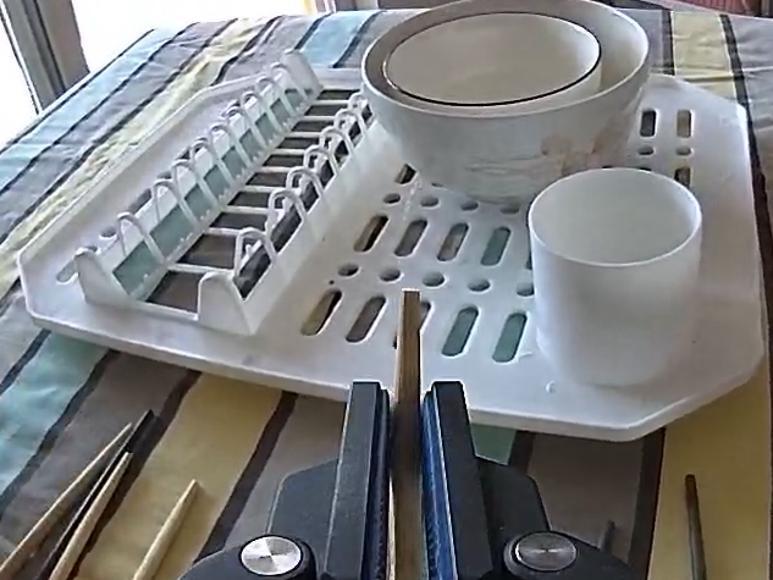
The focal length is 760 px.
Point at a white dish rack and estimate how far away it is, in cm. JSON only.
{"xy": [717, 181], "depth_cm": 38.6}
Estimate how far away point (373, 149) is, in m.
0.46
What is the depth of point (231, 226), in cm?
43.0
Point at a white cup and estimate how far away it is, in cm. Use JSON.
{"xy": [616, 279], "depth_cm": 25.7}
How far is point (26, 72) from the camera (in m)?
1.23
